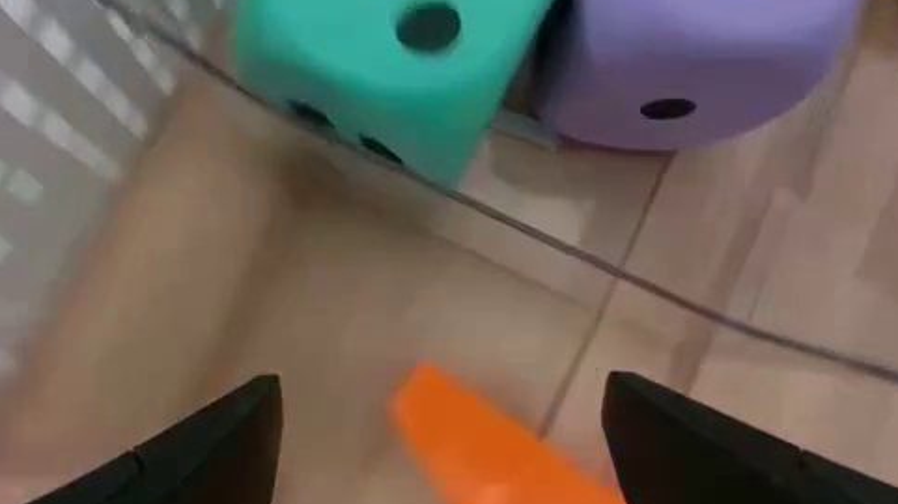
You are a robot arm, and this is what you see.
[request] If this photo were printed on thin paper and viewed from the back against a light, which side would the purple die at pixel [702, 34] be on, left or right?
[reply] left
[request] If you average the pixel positions of the purple die at pixel [702, 34] and the teal die at pixel [387, 34], is the result to the right or left of the teal die at pixel [387, 34]?
[reply] right
